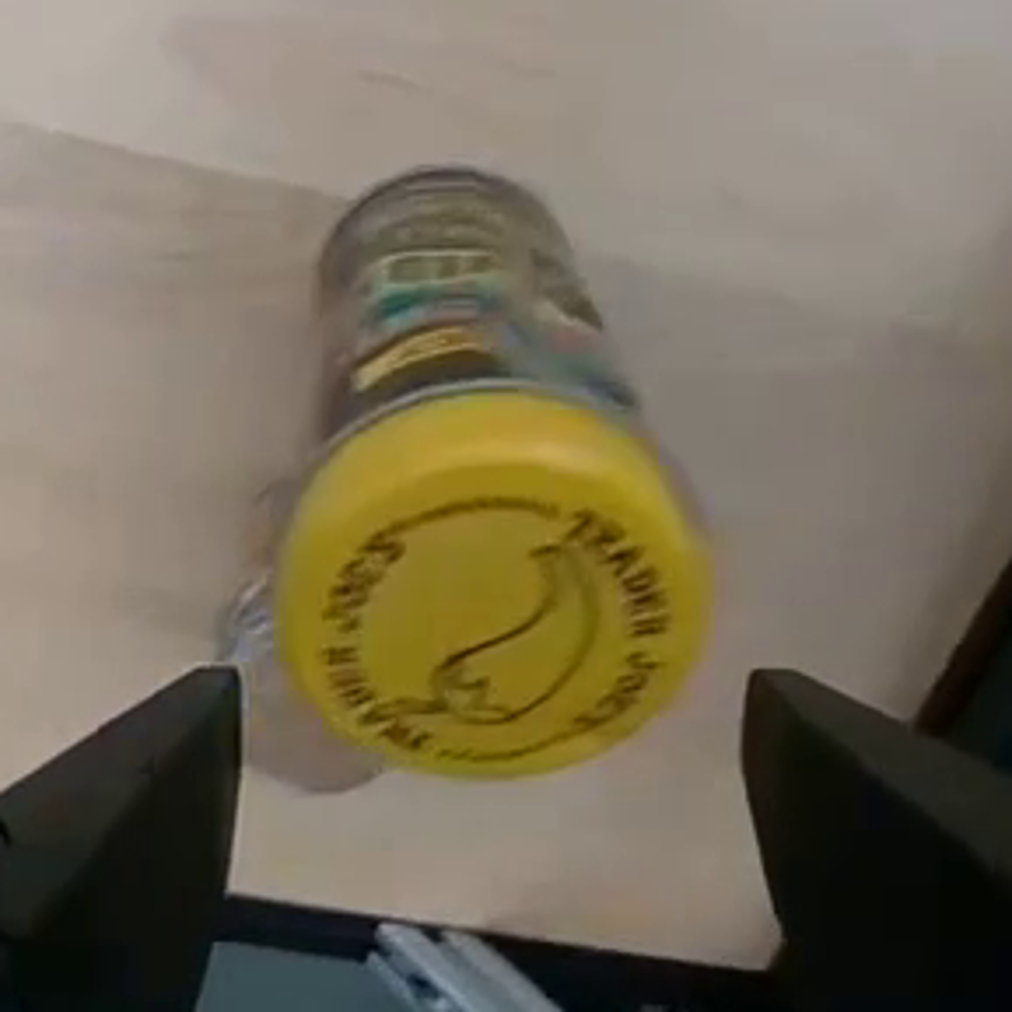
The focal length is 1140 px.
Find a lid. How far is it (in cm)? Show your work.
Location: (491, 558)
Edges: (278, 584), (705, 584)
Apparent size = 705 - 278 = 427 px
True size ~ 4.6 cm
Depth = focal length * true size / apparent size = 1140 * 4.6 / 427 = 12.3 cm
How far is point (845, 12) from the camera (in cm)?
19.0
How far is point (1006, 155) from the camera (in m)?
0.20
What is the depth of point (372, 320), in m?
0.15
